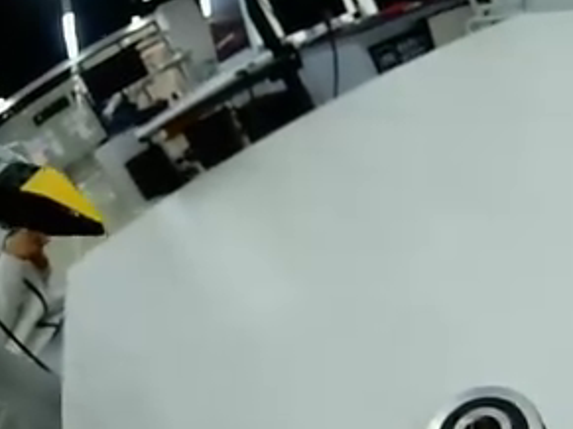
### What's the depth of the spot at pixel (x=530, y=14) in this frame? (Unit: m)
Roughly 0.844 metres.

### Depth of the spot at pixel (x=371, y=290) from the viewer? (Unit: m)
Roughly 0.226 metres.

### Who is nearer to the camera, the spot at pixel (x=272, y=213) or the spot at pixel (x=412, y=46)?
The spot at pixel (x=272, y=213).

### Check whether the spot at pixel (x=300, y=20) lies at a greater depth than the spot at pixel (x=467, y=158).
Yes.

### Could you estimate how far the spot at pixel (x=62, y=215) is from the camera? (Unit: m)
Roughly 0.169 metres.

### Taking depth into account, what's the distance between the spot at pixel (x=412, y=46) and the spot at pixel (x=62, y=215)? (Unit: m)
Roughly 2.174 metres.

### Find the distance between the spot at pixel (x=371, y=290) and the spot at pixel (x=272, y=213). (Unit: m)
Roughly 0.167 metres.

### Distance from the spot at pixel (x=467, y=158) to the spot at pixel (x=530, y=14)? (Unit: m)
Roughly 0.857 metres.

